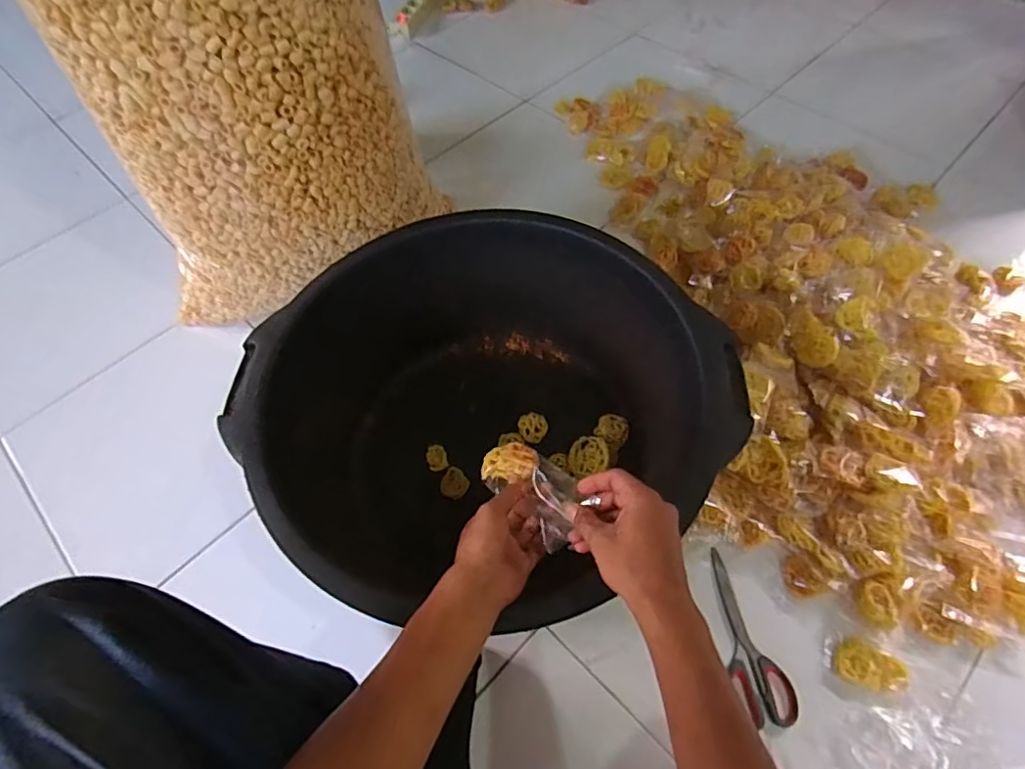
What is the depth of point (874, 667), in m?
0.650
